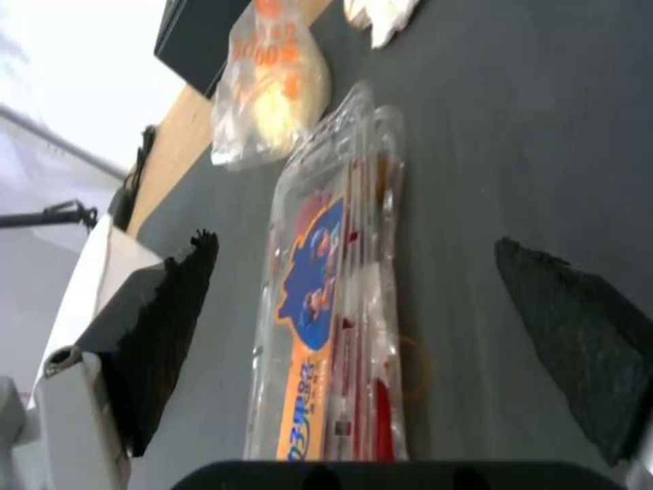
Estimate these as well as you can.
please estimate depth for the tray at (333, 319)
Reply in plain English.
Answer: The z-distance from the camera to the tray at (333, 319) is 165mm.
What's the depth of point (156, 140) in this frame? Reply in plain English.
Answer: The distance from the camera to point (156, 140) is 798mm.
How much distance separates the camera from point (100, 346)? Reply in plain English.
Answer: Point (100, 346) sits 69mm from the camera.
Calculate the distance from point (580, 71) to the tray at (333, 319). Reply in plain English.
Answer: The distance of point (580, 71) from the tray at (333, 319) is about 145mm.
